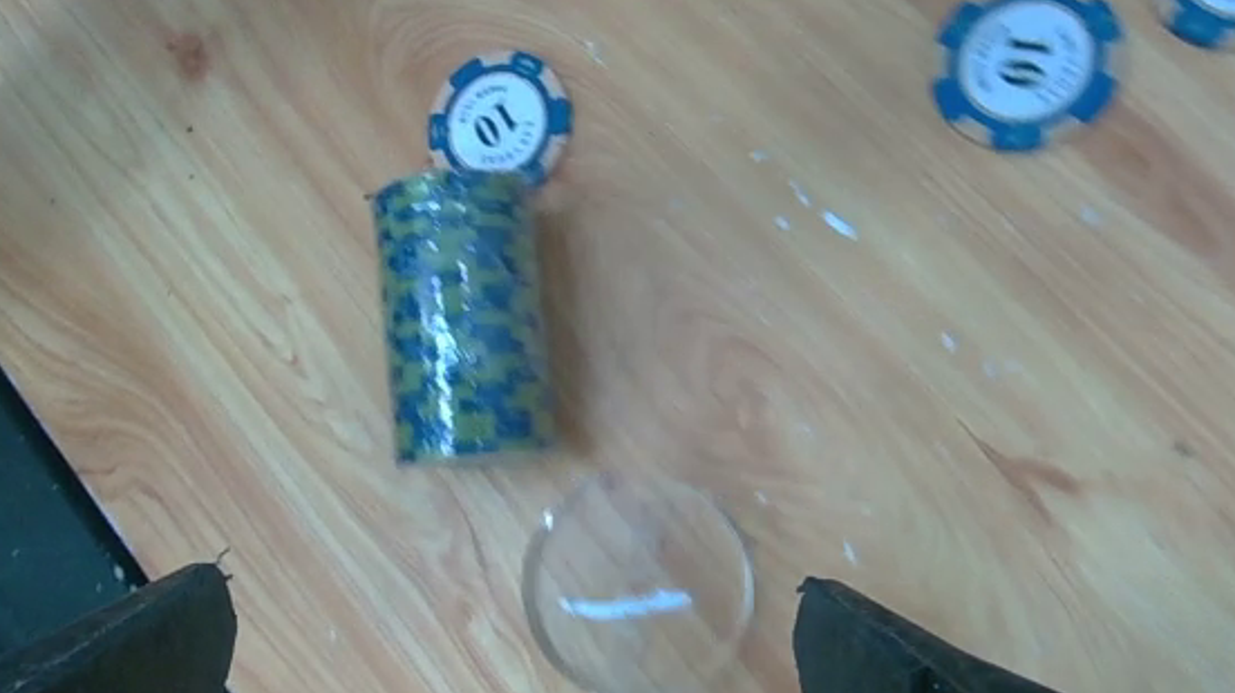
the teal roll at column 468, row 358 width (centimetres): 4
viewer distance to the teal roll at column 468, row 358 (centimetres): 22
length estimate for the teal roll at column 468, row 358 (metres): 0.07
